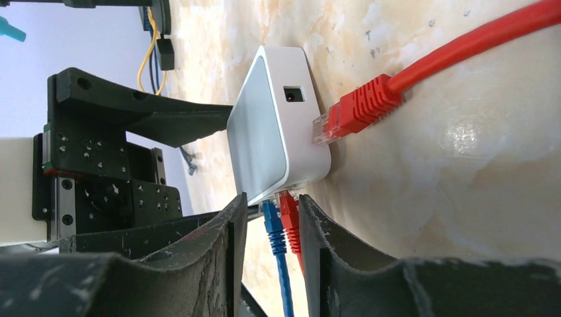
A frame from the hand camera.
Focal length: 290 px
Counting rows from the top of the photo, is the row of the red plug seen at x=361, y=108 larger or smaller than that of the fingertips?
smaller
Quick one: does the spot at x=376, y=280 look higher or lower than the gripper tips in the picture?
lower
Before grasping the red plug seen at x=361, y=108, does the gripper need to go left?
no
